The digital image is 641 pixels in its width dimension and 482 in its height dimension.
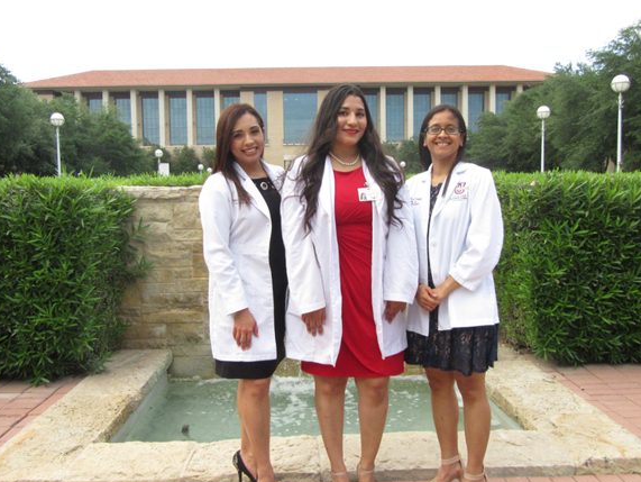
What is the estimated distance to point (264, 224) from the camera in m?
2.37

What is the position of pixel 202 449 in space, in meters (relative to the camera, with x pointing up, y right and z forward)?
(-1.13, -0.64, 2.87)

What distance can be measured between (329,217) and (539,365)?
2987mm

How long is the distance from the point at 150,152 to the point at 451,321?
58.1 meters

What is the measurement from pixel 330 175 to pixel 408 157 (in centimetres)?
5546

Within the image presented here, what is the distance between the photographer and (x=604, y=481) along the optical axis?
2.63m

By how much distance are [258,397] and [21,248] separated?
256 cm

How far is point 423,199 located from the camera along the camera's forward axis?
2.46m

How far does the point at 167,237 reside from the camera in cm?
488

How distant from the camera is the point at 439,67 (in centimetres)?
6546

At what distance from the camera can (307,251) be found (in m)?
2.23

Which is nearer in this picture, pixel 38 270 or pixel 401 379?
pixel 38 270

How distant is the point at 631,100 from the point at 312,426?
26.3 metres

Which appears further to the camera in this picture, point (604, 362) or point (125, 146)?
point (125, 146)

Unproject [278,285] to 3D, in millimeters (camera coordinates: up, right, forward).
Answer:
(-203, -189, 2403)

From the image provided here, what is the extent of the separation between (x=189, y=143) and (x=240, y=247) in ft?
209

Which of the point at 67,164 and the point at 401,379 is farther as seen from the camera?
the point at 67,164

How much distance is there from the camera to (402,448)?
2866 millimetres

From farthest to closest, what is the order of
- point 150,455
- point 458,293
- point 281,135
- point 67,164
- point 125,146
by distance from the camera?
point 281,135 → point 125,146 → point 67,164 → point 150,455 → point 458,293

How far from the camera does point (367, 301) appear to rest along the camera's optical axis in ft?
7.62

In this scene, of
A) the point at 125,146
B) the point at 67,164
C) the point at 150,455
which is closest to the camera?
the point at 150,455

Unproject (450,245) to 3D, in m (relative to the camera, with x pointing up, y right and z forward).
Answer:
(-0.02, 0.58, 2.38)

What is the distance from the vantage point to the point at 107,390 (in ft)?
12.6
